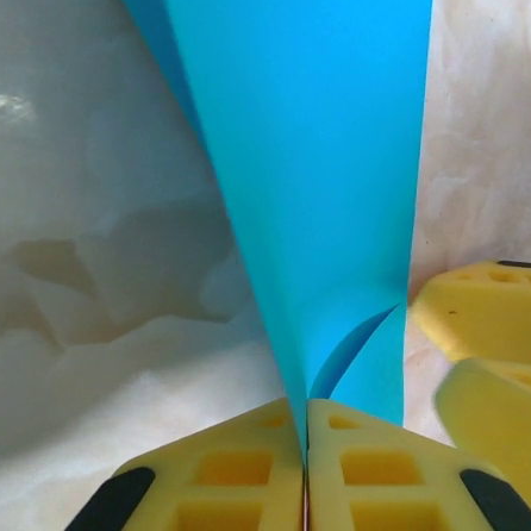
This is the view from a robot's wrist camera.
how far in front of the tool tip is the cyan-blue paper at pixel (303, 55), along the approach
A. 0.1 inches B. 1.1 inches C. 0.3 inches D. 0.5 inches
B
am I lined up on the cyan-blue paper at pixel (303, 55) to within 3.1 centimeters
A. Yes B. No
B
